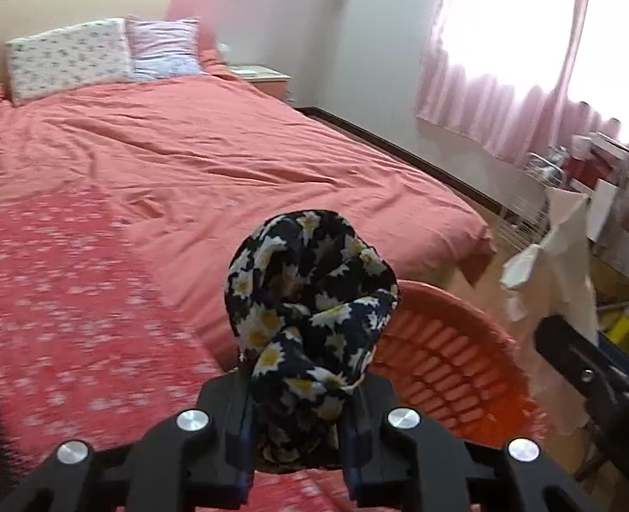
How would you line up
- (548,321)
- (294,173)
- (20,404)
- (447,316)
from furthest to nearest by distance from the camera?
1. (294,173)
2. (447,316)
3. (20,404)
4. (548,321)

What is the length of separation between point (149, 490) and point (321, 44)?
330.3 cm

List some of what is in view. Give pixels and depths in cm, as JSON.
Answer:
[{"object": "floral bedspread", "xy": [57, 294], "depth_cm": 30.8}]

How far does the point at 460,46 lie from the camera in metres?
2.113

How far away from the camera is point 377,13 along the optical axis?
8.159 ft

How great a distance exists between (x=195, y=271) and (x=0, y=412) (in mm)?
530

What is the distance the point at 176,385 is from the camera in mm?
268

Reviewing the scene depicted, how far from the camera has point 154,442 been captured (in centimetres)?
6.8

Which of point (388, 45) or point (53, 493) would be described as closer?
point (53, 493)

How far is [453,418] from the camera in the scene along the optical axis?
43.7 centimetres

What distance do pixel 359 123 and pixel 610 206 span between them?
1.994m

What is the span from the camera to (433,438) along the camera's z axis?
0.238ft

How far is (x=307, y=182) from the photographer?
1.140 meters

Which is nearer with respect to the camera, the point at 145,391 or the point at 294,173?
the point at 145,391

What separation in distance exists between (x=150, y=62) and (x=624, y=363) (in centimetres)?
222.1

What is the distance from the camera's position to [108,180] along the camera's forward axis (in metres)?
0.968

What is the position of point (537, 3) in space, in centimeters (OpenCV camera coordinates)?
(128.8, -142.5, 165.2)

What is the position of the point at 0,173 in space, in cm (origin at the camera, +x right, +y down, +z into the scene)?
(-95.2, -25.0, 90.6)
